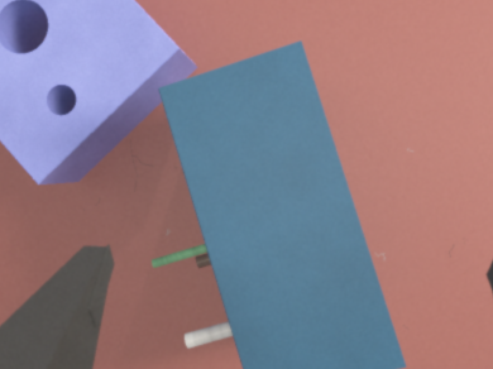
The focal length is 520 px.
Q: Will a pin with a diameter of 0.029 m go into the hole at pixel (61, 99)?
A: No
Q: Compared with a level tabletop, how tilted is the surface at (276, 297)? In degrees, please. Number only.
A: 0
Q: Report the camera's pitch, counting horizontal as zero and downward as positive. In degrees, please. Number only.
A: 84
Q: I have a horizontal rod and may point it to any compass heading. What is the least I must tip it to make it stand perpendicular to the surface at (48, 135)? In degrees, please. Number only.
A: 90
